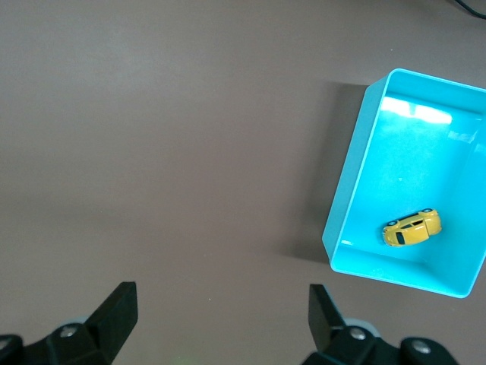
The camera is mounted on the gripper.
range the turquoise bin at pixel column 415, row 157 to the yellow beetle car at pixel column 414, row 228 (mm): 129
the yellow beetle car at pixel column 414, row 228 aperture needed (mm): 51
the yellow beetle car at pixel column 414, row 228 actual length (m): 0.10
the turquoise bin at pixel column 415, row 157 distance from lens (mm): 538
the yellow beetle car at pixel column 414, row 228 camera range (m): 0.52
